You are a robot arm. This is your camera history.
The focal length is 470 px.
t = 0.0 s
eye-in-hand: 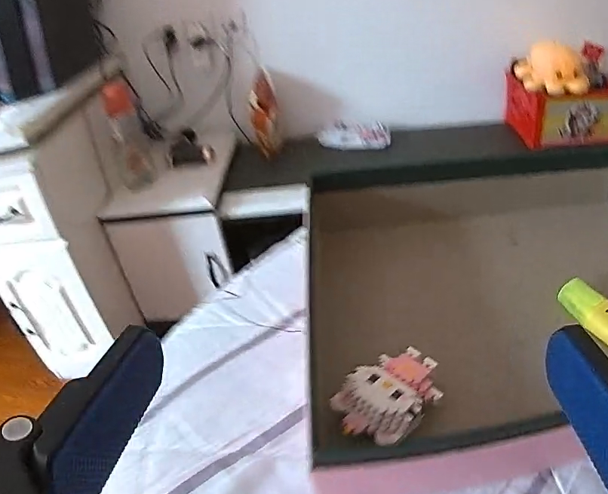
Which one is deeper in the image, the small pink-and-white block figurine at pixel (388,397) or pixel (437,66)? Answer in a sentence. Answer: Pixel (437,66) is farther.
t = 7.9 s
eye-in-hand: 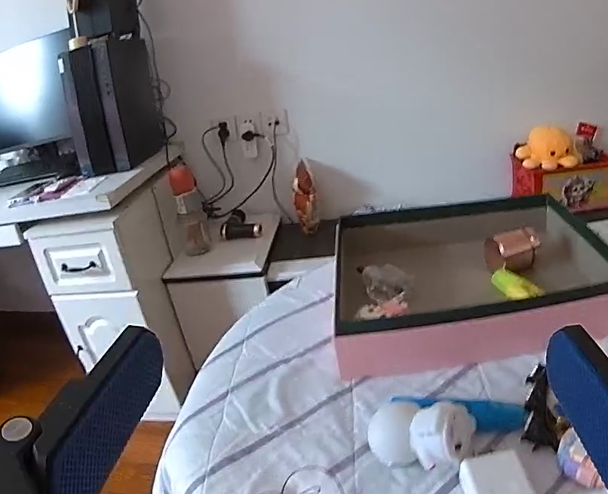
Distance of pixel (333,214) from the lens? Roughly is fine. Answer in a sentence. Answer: Its depth is about 157cm.
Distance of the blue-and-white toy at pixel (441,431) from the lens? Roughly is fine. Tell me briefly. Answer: Depth: 27cm.
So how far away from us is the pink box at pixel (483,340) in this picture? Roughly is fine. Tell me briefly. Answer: Looks like 36cm.
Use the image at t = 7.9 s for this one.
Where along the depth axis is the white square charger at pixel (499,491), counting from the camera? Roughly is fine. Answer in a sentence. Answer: I'd estimate 23cm.
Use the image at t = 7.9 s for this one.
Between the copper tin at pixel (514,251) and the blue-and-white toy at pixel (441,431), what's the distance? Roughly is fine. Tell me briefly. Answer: About 27cm apart.
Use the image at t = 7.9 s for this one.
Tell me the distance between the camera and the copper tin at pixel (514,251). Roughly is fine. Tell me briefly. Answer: About 46cm.
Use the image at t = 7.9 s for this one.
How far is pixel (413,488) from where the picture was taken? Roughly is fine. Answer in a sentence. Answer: The depth is 27cm.
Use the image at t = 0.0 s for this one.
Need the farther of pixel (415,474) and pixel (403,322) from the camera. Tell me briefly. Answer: Pixel (403,322), by depth.
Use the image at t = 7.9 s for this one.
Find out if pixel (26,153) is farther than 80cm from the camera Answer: Yes.
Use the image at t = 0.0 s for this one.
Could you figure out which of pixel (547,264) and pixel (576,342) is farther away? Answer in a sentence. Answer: I'd go with pixel (547,264).
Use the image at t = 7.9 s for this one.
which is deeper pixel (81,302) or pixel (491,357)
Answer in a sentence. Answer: It's pixel (81,302).
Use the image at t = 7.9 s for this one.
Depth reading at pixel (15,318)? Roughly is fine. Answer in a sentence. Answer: The depth is 193cm.
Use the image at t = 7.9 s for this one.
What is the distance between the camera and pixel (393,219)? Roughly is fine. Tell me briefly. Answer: Somewhere near 57cm.
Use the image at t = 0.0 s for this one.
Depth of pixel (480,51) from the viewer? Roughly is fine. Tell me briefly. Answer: 116cm, roughly.
